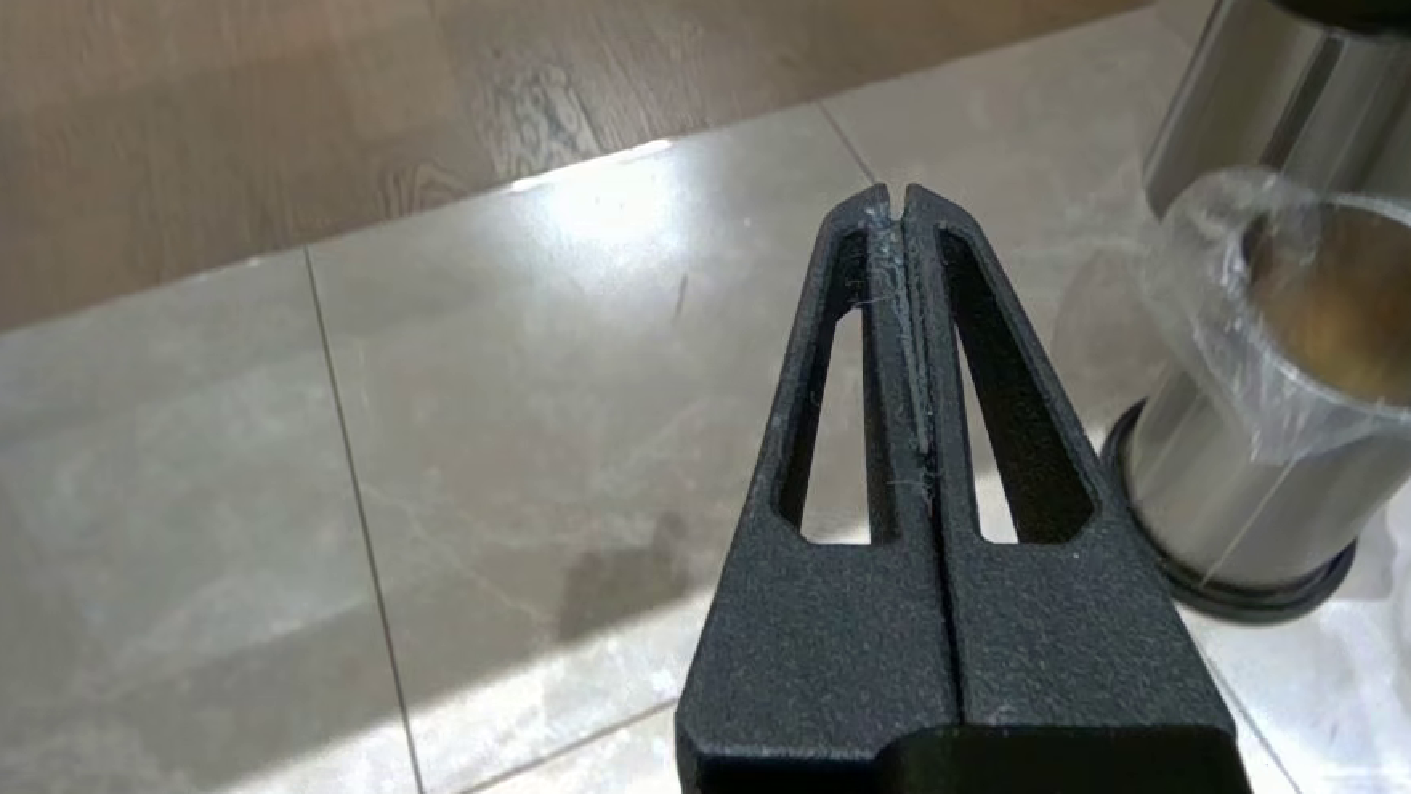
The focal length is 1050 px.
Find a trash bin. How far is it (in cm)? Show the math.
Location: (1338, 8)
Edge pixels: (1202, 40), (1392, 121)
Apparent size = √((1392 − 1202)² + (121 − 40)²) = 207 px
Real size ≈ 19.2 cm
Distance = focal length × real size / apparent size = 1050 × 19.2 / 207 = 97.4 cm
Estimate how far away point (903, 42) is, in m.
1.41
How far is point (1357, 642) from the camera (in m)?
0.87
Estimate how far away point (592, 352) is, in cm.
104.5
